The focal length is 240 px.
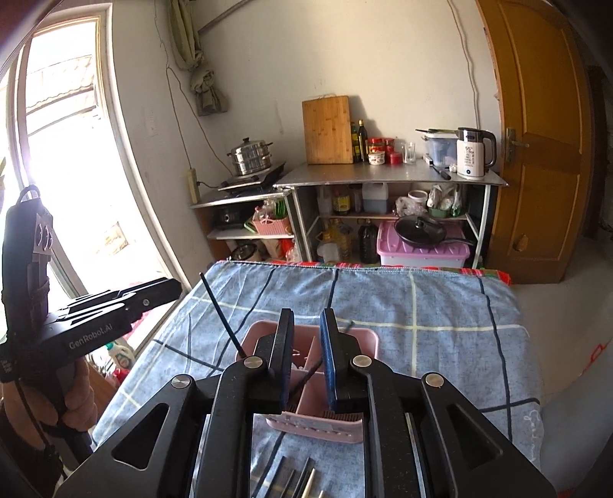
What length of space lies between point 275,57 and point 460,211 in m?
1.56

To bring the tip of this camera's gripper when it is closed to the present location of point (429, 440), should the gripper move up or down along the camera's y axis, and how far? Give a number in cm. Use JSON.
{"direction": "down", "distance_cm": 1.6}

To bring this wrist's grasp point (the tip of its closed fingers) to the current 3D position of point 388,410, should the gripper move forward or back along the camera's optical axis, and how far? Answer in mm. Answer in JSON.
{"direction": "back", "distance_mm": 76}

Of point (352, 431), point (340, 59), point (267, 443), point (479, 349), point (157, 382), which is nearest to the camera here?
point (352, 431)

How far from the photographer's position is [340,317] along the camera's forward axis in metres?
0.43

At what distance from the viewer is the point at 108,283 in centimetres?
227.9

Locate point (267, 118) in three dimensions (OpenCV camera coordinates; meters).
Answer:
(-0.260, -0.965, 1.425)

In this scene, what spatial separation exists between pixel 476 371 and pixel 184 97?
1908 mm

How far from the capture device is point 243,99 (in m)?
1.37

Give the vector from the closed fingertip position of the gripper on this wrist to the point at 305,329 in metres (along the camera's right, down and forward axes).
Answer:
(-0.001, 0.046, 0.131)

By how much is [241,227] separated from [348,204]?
71.7 cm

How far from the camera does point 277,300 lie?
0.50 metres

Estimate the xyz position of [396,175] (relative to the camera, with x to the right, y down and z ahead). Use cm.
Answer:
(44.8, -40.2, 104.8)

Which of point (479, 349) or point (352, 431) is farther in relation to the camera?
point (479, 349)

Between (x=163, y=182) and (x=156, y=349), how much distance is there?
45.62 inches

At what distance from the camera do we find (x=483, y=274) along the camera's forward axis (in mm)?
413

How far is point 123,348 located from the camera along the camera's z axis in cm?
95.5

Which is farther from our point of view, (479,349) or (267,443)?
(479,349)

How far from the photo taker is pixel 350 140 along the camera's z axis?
1288 millimetres

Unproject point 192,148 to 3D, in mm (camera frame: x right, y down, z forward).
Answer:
(-768, -740, 1357)

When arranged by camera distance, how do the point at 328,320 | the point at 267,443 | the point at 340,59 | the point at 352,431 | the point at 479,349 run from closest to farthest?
the point at 328,320 → the point at 352,431 → the point at 267,443 → the point at 479,349 → the point at 340,59

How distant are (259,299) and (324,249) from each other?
107.2 centimetres

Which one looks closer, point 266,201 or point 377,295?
point 377,295

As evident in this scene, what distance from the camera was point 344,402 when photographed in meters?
0.07

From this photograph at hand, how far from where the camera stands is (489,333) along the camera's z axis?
0.30 m

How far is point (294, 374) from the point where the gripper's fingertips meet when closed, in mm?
139

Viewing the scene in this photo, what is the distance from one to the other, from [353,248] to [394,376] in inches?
62.81
